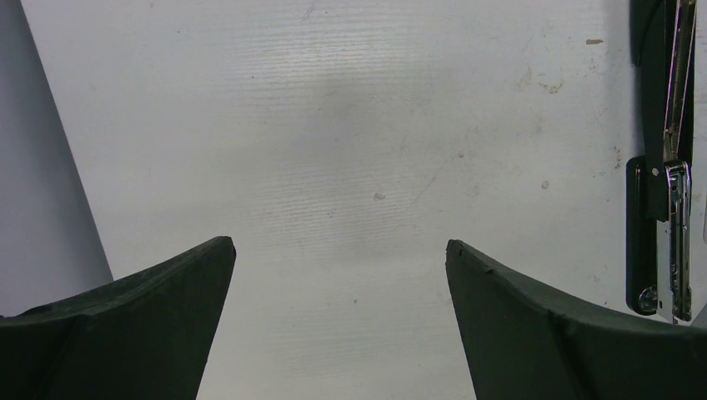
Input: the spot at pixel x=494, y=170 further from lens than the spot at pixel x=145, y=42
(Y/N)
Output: Y
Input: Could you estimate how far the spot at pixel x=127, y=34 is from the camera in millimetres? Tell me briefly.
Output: 246 mm.
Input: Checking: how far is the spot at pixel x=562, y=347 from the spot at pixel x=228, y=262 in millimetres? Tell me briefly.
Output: Close to 117 mm.
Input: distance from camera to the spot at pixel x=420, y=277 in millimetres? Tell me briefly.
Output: Around 316 mm.
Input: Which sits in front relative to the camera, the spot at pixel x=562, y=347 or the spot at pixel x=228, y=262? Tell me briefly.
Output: Pretty sure it's the spot at pixel x=562, y=347.
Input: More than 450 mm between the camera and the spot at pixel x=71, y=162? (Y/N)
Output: N
